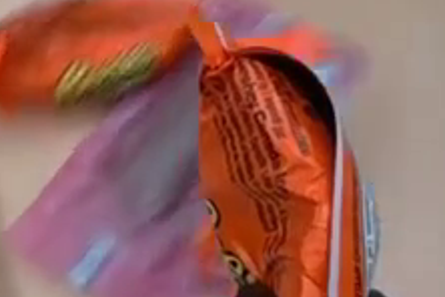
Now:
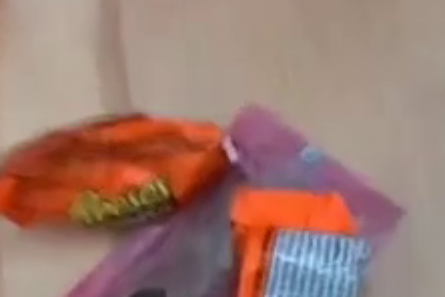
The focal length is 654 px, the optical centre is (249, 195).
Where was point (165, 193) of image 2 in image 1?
[147, 58]
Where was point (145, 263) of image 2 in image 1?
[134, 128]
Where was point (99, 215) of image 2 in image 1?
[85, 85]
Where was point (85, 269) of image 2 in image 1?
[74, 142]
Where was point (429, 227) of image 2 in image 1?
[387, 72]
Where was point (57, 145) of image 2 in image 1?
[37, 21]
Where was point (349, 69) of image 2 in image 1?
out of view
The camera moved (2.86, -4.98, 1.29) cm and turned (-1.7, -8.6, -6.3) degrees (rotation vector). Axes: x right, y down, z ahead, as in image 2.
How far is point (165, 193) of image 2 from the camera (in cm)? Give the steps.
In image 1: (147, 58)
Lens distortion: small
With the camera's turn undone = (147, 58) rotated by (1.7, 8.6, 6.3) degrees = (262, 34)
Shift in y = 34 - 193 = -159 px
Pixels from centre = 34 - 195 = -161 px
Depth = (focal length · move down - pixels from centre · move ahead) / shift = (654 · (-4.98) - (-161) · 1.29) / (-159) = (-3256.92 - (-207.69)) / (-159) = -3049.23 / (-159) = 19.2 cm
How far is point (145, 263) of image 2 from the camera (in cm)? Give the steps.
In image 1: (134, 128)
Lens distortion: small
With the camera's turn undone = (134, 128) rotated by (1.7, 8.6, 6.3) degrees = (242, 103)
Shift in y = 103 - 263 = -160 px
Pixels from centre = 103 - 195 = -92 px
Depth = (focal length · move down - pixels from centre · move ahead) / shift = (654 · (-4.98) - (-92) · 1.29) / (-160) = (-3256.92 - (-118.68)) / (-160) = -3138.24 / (-160) = 19.6 cm
